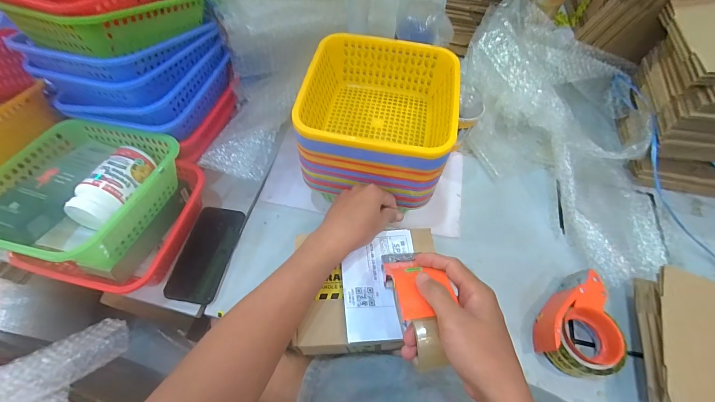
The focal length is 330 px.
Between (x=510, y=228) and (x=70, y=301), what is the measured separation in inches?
48.40

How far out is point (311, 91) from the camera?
491 millimetres

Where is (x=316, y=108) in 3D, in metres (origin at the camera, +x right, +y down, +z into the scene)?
(-0.063, -0.144, 0.511)

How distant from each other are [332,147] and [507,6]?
0.607 m

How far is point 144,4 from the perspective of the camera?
0.445 m

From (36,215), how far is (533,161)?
0.845 metres

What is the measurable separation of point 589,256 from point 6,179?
919mm

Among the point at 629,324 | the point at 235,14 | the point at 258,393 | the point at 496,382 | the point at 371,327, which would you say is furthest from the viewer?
the point at 629,324

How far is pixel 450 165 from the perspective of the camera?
0.686m

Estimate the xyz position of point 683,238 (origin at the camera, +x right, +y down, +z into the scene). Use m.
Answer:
(0.599, 0.070, 0.606)

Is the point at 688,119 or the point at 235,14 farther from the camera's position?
the point at 688,119

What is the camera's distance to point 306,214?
619mm

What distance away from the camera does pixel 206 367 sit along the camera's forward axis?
0.296 metres

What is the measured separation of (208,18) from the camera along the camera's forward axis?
56.2cm

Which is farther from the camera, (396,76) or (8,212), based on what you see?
(396,76)

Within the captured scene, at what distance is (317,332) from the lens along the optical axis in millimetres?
412

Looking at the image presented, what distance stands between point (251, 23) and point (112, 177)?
30.2cm

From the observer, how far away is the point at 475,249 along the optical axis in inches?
23.70

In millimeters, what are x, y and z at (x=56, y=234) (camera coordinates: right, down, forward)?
(-447, 49, 489)

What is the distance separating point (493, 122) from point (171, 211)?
0.644 metres

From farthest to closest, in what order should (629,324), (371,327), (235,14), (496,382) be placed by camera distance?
1. (629,324)
2. (235,14)
3. (371,327)
4. (496,382)

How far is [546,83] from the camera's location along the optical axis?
26.69 inches

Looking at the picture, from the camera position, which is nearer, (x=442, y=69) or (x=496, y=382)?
(x=496, y=382)
